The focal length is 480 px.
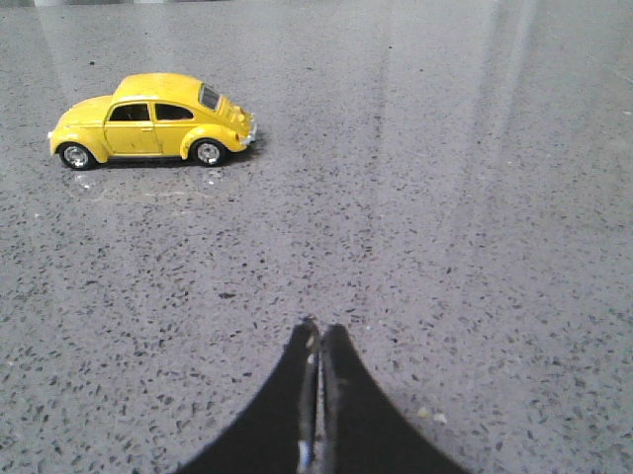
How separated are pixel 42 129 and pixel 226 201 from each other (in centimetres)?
15.1

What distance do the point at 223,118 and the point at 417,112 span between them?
5.32 inches

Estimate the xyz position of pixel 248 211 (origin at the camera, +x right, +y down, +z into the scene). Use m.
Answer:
(-0.035, -0.007, 0.236)

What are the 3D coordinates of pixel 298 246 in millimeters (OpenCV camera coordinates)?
(-10, 9, 215)

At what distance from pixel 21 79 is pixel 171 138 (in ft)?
0.659

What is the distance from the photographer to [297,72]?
0.388 m

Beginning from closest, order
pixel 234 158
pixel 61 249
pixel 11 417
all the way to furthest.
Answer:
pixel 11 417
pixel 61 249
pixel 234 158

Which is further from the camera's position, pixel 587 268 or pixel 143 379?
pixel 587 268

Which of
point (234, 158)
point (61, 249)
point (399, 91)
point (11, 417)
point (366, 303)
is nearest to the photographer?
point (11, 417)

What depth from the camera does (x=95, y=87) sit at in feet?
1.190

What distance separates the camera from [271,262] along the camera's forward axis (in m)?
0.206

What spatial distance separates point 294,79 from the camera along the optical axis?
1.233 ft

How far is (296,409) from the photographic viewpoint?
0.078 meters

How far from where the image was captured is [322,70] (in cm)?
39.1

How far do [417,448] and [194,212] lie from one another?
0.616ft

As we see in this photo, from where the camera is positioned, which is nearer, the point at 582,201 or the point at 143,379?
the point at 143,379

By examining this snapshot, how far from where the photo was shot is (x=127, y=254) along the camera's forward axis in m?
0.211

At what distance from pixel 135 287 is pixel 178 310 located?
0.024m

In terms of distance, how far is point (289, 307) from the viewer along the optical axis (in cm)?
18.5

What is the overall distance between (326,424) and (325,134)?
22.6 centimetres

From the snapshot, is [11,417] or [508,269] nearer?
[11,417]

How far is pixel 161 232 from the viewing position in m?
0.223

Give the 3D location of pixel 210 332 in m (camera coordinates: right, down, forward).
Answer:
(-0.040, 0.038, 0.176)
